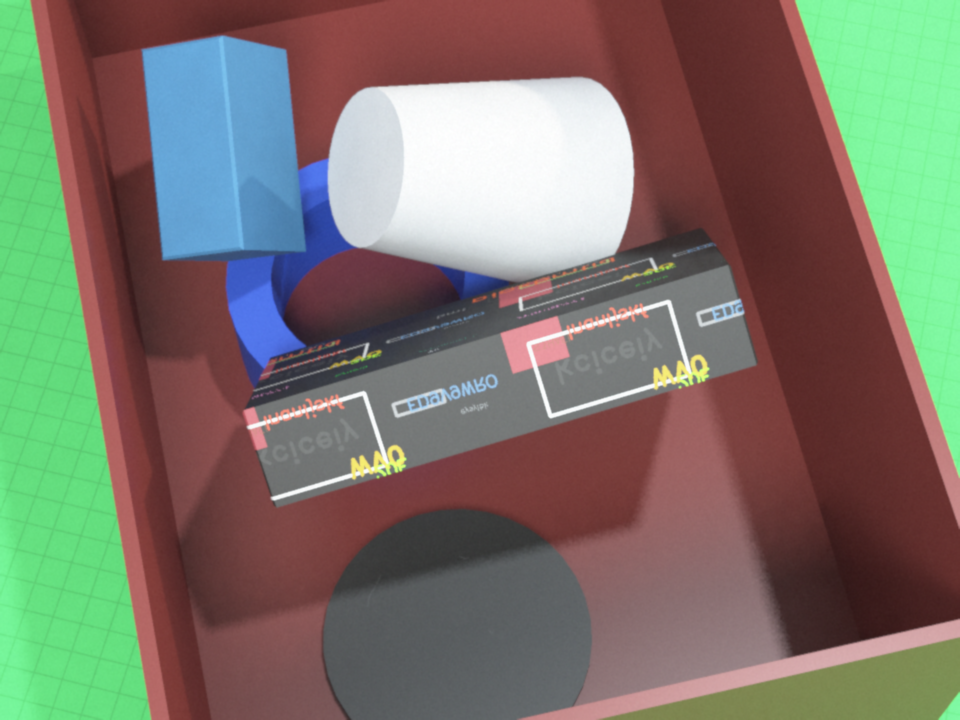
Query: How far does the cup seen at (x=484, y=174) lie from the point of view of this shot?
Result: 74.8 centimeters
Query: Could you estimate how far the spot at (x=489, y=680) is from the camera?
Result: 80.5 centimeters
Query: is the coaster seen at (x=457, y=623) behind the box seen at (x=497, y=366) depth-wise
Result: yes
